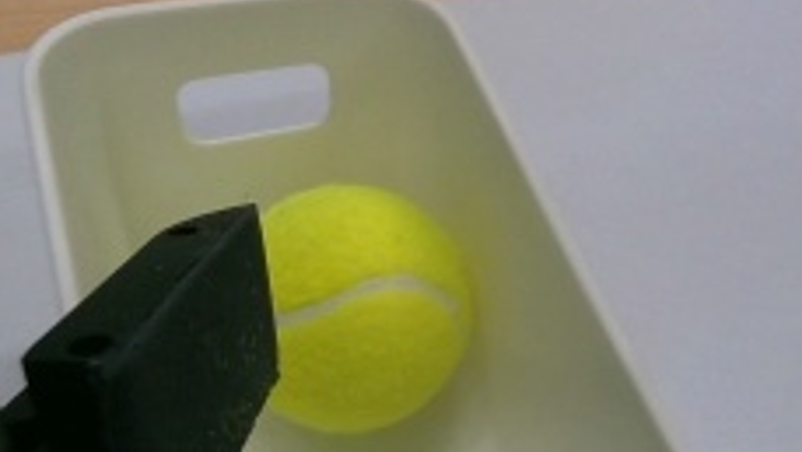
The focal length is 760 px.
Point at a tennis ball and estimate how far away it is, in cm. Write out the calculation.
Pixel: (369, 282)
Edges: (366, 186), (371, 428)
Span in pixels = sqrt((371 - 366)**2 + (428 - 186)**2) = 242 px
Actual span ~ 6.2 cm
Distance = focal length * actual span / span in pixels = 760 * 6.2 / 242 = 19.5 cm
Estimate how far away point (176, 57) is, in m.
0.191
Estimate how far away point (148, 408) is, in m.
0.073
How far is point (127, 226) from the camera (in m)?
0.209
